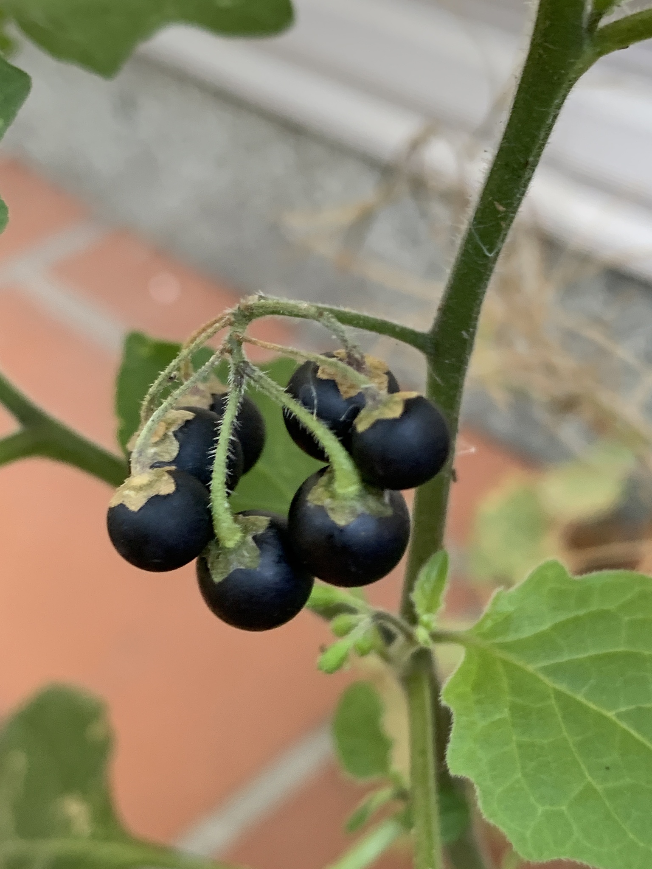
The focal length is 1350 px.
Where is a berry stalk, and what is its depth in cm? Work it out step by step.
Location: (221, 463)
Opposite edges: (223, 545), (237, 347)
Size in pixels = sqrt((237 - 223)^2 + (545 - 347)^2) = 198 px
Physical size: about 1.4 cm
Distance from the camera = focal length * physical size / size in pixels = 1350 * 1.4 / 198 = 9.5 cm
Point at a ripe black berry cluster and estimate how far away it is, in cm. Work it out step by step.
Location: (316, 508)
Opposite edges: (120, 552), (446, 429)
Size in pixels = sqrt((446 - 120)^2 + (552 - 429)^2) = 348 px
Physical size: about 2.4 cm
Distance from the camera = focal length * physical size / size in pixels = 1350 * 2.4 / 348 = 9.3 cm
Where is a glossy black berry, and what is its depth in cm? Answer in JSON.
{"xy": [259, 583], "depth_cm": 9.3}
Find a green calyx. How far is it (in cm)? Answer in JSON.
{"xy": [348, 504], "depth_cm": 9.2}
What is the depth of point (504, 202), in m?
0.097
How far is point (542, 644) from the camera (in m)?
0.114
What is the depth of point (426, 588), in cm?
11.5
